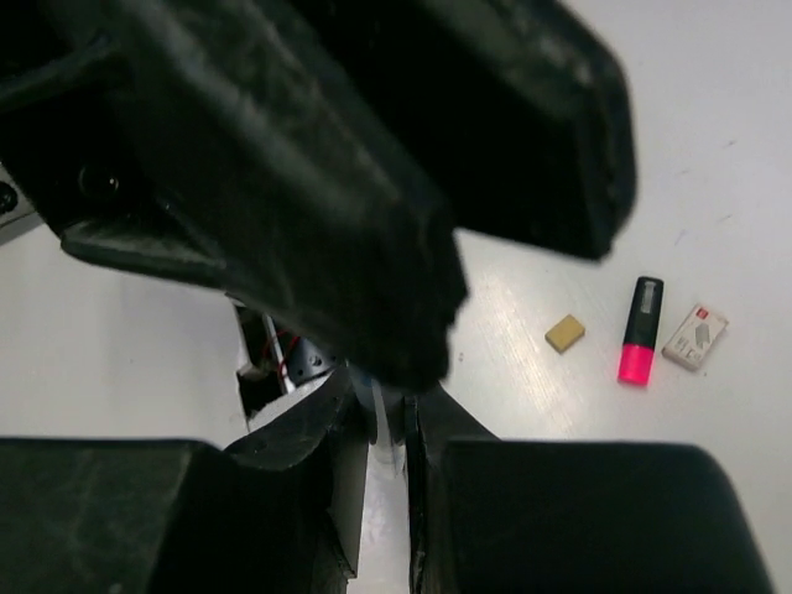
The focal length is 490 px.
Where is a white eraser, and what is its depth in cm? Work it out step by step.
Location: (702, 327)
Edges: (677, 363), (712, 310)
Size in pixels = √((712 − 677)² + (363 − 310)²) = 64 px
Physical size ≈ 5.8 cm
Distance = focal length × physical size / size in pixels = 490 × 5.8 / 64 = 44.4 cm
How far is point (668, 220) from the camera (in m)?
0.49
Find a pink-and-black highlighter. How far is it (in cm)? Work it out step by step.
Location: (647, 297)
Edges: (632, 384), (651, 277)
Size in pixels = √((651 − 632)² + (384 − 277)²) = 109 px
Physical size ≈ 10.5 cm
Distance = focal length × physical size / size in pixels = 490 × 10.5 / 109 = 47.2 cm
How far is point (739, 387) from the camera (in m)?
0.42
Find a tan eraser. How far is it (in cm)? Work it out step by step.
Location: (567, 331)
Edges: (552, 345), (578, 322)
Size in pixels = √((578 − 552)² + (345 − 322)²) = 35 px
Physical size ≈ 3.3 cm
Distance = focal length × physical size / size in pixels = 490 × 3.3 / 35 = 46.2 cm
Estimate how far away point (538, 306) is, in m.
0.49
